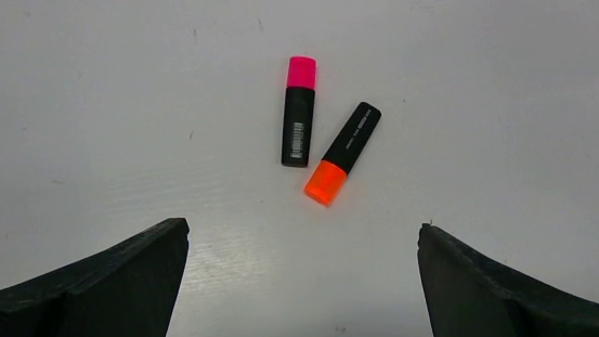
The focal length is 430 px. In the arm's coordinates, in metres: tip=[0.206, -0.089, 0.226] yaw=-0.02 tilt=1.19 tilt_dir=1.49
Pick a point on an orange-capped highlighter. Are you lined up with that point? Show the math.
Orange-capped highlighter: pixel (328, 179)
Where the gripper would land if lowered straight down: (272, 280)
Gap right in the picture ≈ 0.044 m
Gap up in the picture ≈ 0.085 m
Picture right, in the arm's axes = (cos(yaw), sin(yaw)) = (cos(-0.02), sin(-0.02)) = (1.000, -0.020)
Picture up, in the arm's axes = (-sin(yaw), cos(yaw)) = (0.020, 1.000)
Move = gap right × picture right + gap up × picture up = 0.044 × (1.000, -0.020) + 0.085 × (0.020, 1.000) = (0.046, 0.084) m
Target = tip + move = (0.206, -0.089) + (0.046, 0.084) = (0.252, -0.005) m
Length of the move = √(0.046² + 0.084²) = 0.096 m
Lined up (within 0.02 m)? 0.096 ≥ 0.02, so no
